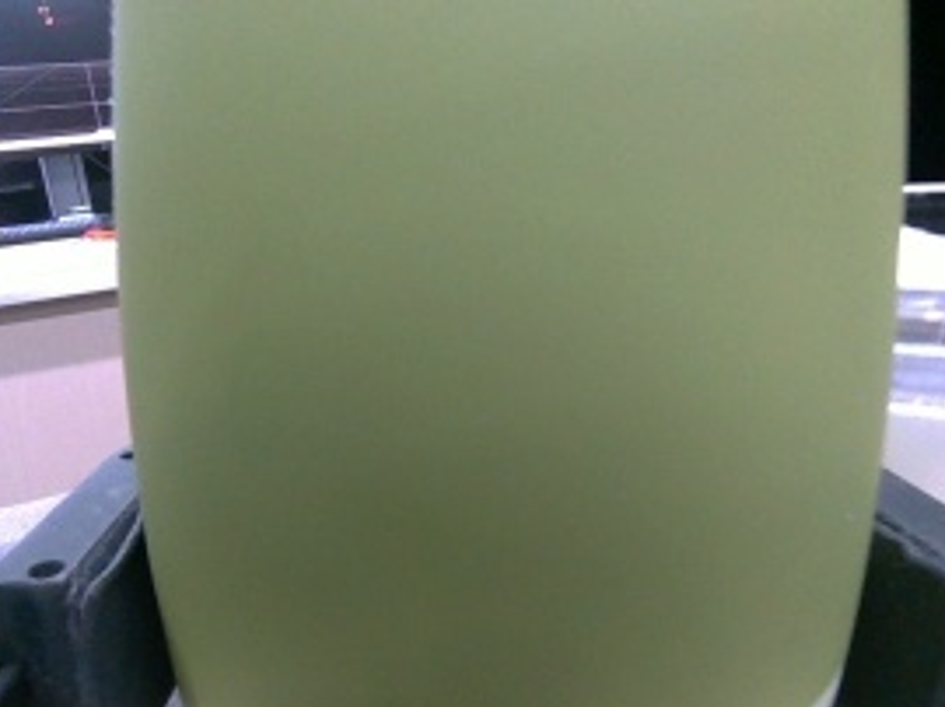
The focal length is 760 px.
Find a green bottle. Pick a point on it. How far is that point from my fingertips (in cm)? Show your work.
Where the fingertips would meet: at (485, 463), depth ≈ 11.2 cm
Green bottle: at (505, 218), depth ≈ 4.8 cm
Ahead = object depth − fingertip depth = 4.8 − 11.2 = -6.4 cm
Right of the fingertips ≈ -0.5 cm
Down from the fingertips ≈ -1.9 cm
Distance = √(ahead² + right² + down²) = √((-6.4)² + (-0.5)² + (-1.9)²) = 6.7 cm
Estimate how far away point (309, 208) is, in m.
0.050
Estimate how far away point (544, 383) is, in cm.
5.1
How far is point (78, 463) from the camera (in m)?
1.387
